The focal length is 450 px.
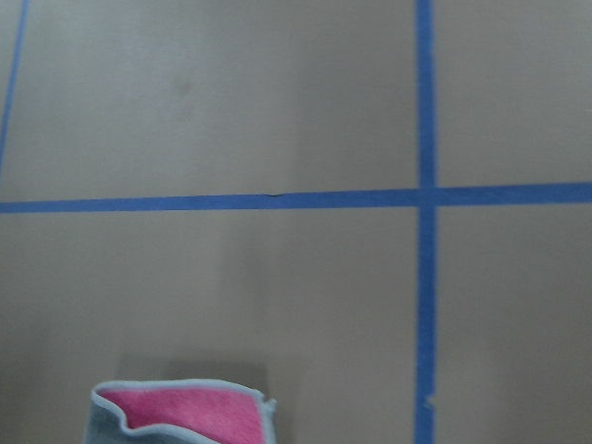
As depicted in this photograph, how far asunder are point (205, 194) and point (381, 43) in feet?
0.485

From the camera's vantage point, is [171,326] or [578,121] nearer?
[578,121]

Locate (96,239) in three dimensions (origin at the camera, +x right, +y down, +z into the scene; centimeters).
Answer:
(-15.3, 1.3, 34.9)

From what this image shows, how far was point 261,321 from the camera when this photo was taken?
0.267 meters

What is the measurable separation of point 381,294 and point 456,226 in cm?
5.2

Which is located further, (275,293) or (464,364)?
(275,293)

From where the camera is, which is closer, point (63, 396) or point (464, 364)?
point (464, 364)

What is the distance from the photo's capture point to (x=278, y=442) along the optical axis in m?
0.243

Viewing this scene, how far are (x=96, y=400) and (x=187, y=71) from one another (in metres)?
0.240

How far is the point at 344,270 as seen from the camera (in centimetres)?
25.0

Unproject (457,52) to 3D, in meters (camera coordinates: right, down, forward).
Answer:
(0.088, -0.093, 0.248)

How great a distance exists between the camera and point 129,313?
31.7 centimetres

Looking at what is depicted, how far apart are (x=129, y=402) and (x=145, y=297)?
0.222ft

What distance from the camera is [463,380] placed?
211 mm

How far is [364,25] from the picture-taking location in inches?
10.98

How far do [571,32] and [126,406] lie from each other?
0.330 metres

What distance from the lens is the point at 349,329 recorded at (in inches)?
9.50

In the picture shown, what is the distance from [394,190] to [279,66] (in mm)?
122

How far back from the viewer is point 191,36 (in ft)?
1.144

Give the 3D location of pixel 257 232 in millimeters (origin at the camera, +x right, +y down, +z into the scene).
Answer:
(-24, 6, 282)

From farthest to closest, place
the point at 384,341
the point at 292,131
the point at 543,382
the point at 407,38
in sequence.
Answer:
the point at 292,131, the point at 407,38, the point at 384,341, the point at 543,382

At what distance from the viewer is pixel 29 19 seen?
467 mm

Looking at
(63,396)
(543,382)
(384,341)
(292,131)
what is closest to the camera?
(543,382)
